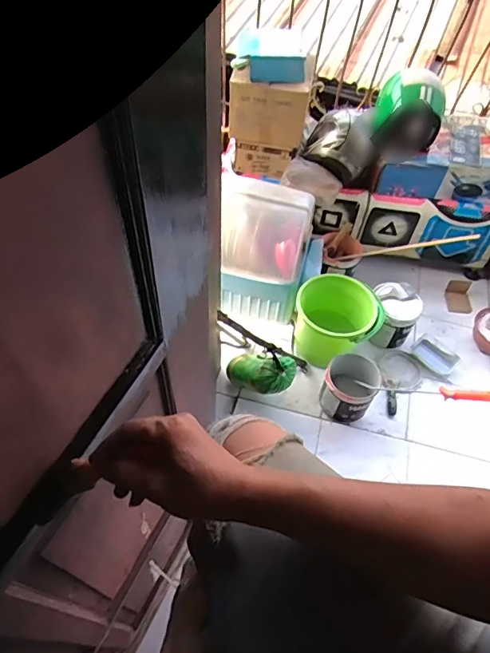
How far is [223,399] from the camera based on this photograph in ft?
5.330

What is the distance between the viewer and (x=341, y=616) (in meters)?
0.331

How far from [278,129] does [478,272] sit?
103.3 centimetres

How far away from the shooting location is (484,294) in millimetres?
1982

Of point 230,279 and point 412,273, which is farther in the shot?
point 412,273

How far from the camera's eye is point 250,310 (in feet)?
5.956

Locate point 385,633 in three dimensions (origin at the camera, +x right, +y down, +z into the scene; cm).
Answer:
(9.4, 20.5, 31.9)

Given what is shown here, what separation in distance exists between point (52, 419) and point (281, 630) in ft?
0.786

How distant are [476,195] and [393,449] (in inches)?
39.84

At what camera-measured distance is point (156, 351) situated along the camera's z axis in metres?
0.542

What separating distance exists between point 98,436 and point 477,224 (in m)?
1.830

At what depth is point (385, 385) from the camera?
1.724 metres

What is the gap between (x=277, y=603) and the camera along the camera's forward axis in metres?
0.357

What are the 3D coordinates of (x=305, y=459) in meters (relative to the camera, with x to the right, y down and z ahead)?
(0.059, 0.130, 0.465)

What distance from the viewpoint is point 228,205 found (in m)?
1.612

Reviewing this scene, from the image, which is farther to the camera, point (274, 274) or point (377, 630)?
point (274, 274)

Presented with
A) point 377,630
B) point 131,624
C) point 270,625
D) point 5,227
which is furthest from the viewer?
point 131,624

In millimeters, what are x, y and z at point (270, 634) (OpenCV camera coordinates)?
(19, 228, 353)

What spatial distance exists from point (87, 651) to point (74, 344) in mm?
684

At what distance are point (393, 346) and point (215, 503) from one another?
1.529 metres

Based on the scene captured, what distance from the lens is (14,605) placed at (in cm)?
45.2

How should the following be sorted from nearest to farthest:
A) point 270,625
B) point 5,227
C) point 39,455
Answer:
1. point 5,227
2. point 270,625
3. point 39,455

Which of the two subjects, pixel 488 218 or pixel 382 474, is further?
pixel 488 218
